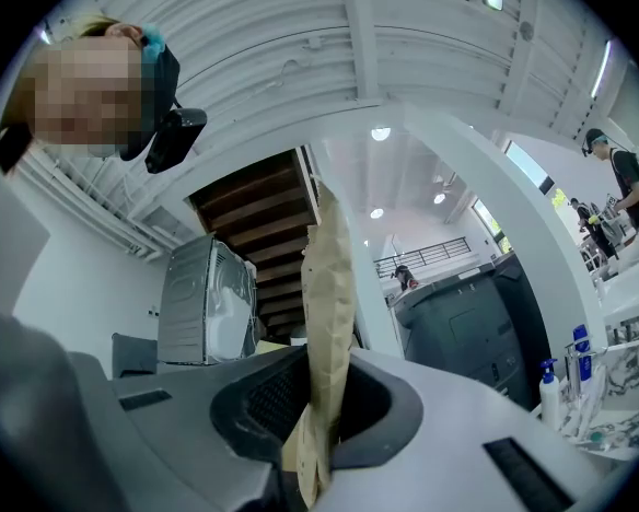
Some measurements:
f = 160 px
Work out how far the spot at pixel [430, 342] is from the spot at pixel [270, 148]. I need it in m.
1.71
Tell me how far into the scene the spot at pixel [270, 148] sits, measured from the camera. I need it in m.
1.25
Where along the depth axis is the spot at pixel [384, 134], counting from the camera (m)?
3.24
Which sits further from the lens, the spot at pixel [459, 182] or the spot at pixel [430, 342]?
spot at pixel [459, 182]
